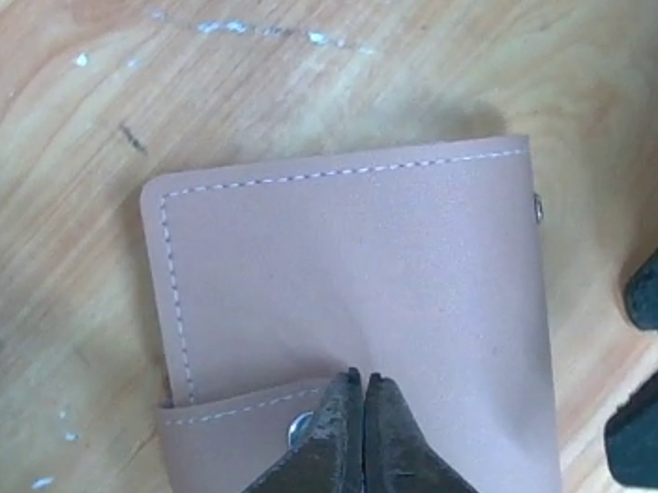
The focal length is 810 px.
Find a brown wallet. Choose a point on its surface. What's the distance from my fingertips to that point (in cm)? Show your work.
Where the fingertips would meet: pixel (365, 393), depth ≈ 14.9 cm
Brown wallet: pixel (349, 261), depth ≈ 16.3 cm
Forward = object depth - fingertip depth = 16.3 - 14.9 = 1.4 cm
Right of the fingertips ≈ -0.3 cm
Down from the fingertips ≈ -2.5 cm
Distance = √(forward² + right² + down²) = √(1.4² + (-0.3)² + (-2.5)²) = 2.9 cm
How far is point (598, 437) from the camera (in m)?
0.199
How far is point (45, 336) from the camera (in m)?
0.157
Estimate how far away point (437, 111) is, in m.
0.175
